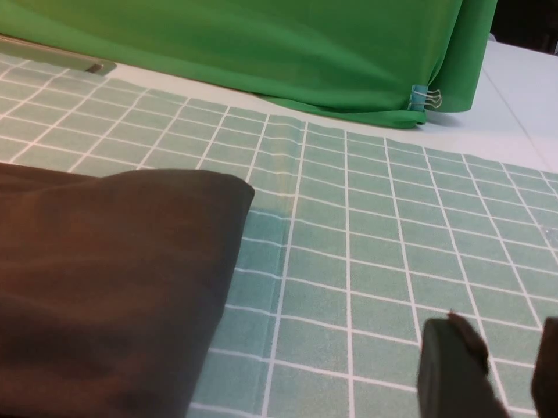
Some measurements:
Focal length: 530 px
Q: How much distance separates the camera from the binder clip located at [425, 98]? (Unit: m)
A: Roughly 0.667 meters from the viewpoint.
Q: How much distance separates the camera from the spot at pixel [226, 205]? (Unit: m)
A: About 0.401 meters.
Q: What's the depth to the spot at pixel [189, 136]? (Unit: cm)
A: 55.3 centimeters or so.
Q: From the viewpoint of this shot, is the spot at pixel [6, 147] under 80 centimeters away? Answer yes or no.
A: Yes
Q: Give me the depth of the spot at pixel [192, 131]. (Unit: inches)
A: Maybe 22.2 inches.
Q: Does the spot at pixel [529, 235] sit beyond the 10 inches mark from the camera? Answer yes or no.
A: Yes
